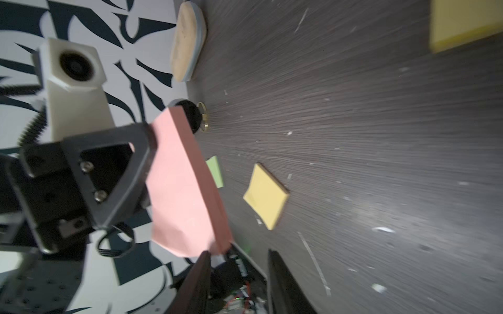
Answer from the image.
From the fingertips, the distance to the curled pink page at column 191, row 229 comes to 3.2 centimeters.
